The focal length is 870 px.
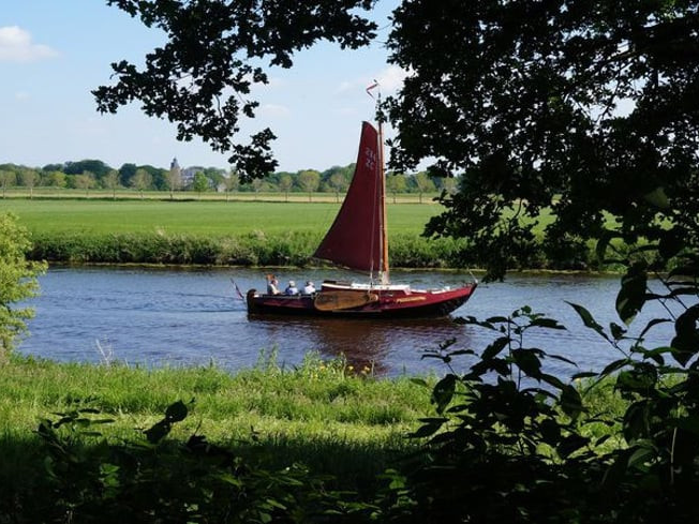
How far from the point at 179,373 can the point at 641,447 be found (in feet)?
34.3

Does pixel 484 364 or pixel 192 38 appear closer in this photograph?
pixel 484 364

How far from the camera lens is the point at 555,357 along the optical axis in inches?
116

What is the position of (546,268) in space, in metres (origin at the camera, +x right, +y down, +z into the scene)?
(8.94, 0.29, 39.44)

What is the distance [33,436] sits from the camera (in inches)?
255

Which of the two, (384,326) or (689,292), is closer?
(689,292)

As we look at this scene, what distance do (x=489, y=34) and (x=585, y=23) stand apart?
876 mm

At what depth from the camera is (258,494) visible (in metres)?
2.91

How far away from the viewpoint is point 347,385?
36.8ft

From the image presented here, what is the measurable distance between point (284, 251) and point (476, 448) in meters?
41.5

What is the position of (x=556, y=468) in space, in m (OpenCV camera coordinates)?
(0.70, 0.70, 2.95)

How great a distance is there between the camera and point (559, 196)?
706cm

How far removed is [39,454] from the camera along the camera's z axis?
10.4 feet

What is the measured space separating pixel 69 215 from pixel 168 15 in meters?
66.1

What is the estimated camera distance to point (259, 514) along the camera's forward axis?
2.90 metres

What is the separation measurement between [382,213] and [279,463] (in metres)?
26.0

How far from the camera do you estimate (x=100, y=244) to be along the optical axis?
1814 inches

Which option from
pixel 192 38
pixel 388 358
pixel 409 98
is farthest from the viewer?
pixel 388 358

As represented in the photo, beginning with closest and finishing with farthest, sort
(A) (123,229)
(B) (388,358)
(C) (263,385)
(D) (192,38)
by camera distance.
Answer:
(D) (192,38)
(C) (263,385)
(B) (388,358)
(A) (123,229)

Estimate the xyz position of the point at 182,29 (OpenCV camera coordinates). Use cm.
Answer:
(-105, -147, 550)

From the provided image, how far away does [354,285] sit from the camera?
103 feet

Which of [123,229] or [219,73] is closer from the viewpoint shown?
[219,73]

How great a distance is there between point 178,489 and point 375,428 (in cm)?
550
